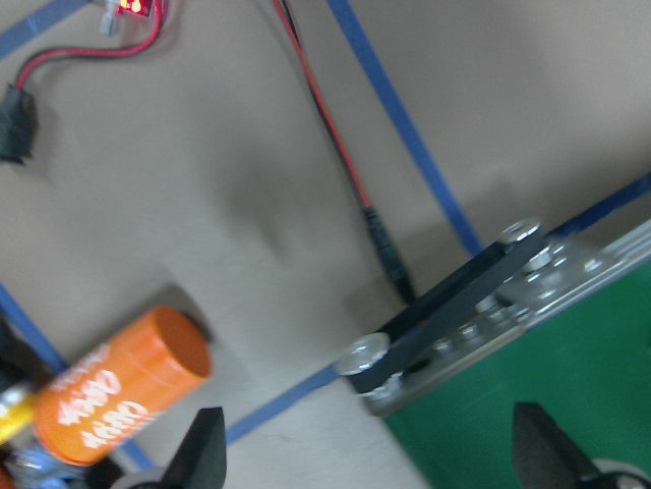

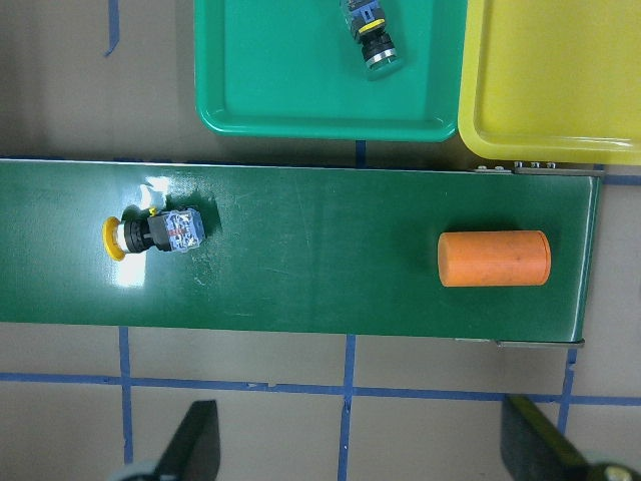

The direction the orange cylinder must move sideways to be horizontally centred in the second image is left.
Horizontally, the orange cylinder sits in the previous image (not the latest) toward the left.
